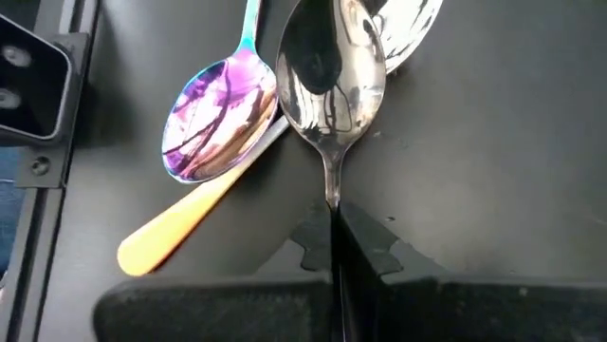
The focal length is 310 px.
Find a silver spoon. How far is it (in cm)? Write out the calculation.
Position in the image: (329, 63)
Opposite edges: (282, 105), (378, 105)
Span in pixels = 378 - 282 = 96 px
Real span: about 3.6 cm
Depth = focal length * real span / span in pixels = 310 * 3.6 / 96 = 11.6 cm
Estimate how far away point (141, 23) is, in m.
0.16
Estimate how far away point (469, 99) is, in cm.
13.0
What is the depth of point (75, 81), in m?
0.15
